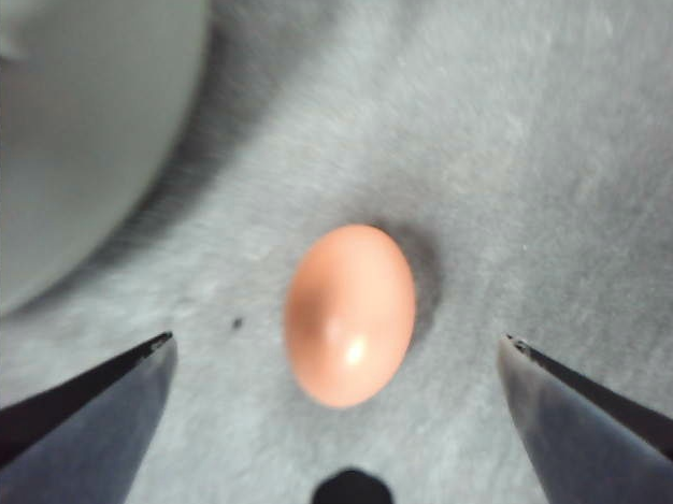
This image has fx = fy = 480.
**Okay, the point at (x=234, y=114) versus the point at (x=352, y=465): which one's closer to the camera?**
the point at (x=352, y=465)

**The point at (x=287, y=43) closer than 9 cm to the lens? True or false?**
false

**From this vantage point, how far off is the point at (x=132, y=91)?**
17.2 cm

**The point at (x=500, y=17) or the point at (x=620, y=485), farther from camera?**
the point at (x=500, y=17)

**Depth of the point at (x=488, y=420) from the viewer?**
16.9 cm

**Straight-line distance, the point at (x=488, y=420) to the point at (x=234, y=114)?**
15.4 cm

